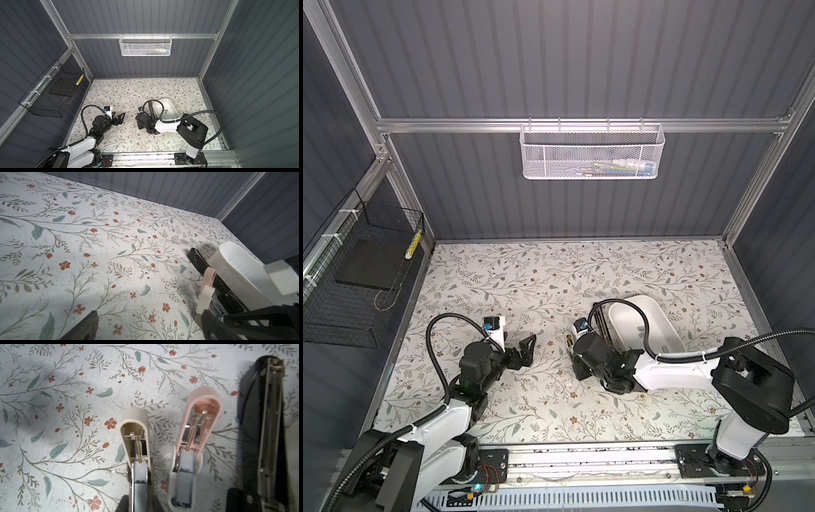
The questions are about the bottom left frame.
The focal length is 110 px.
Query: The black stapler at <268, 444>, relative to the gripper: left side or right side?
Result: Pretty sure it's right.
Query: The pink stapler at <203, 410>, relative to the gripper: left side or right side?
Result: Pretty sure it's right.
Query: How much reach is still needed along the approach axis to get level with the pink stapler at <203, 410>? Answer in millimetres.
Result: About 22 millimetres along the axis.
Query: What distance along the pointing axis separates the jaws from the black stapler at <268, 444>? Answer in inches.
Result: Close to 0.9 inches.
